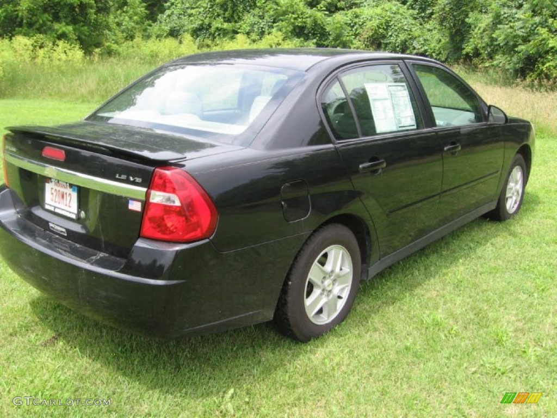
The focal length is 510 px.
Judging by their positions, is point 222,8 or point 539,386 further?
point 222,8

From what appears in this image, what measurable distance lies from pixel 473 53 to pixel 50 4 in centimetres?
1827

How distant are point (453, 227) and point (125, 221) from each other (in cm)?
283

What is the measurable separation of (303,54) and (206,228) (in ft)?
5.45

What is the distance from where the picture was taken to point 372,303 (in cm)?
339

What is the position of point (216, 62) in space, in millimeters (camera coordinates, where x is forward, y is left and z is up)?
(3338, 406, 951)

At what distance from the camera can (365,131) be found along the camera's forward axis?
3.16 meters

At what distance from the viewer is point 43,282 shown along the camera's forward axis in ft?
8.35

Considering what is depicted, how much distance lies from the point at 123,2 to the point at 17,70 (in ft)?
67.7

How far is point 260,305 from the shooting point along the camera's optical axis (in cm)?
256

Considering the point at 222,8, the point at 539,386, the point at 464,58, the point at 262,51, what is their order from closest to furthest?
the point at 539,386 < the point at 262,51 < the point at 464,58 < the point at 222,8

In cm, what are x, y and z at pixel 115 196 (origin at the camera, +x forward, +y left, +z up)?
(229, 73, 5)

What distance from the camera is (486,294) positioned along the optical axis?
3551 mm

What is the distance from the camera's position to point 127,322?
7.55ft

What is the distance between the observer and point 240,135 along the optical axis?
2.63 m

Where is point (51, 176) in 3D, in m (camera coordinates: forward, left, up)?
(2.55, 1.13, 0.16)

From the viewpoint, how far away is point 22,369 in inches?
101

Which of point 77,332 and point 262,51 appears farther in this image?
point 262,51

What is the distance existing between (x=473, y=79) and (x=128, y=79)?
10878mm

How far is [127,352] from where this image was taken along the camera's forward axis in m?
2.74

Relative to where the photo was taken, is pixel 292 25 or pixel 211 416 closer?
pixel 211 416

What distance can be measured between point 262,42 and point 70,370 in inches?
752

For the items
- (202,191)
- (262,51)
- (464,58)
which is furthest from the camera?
(464,58)
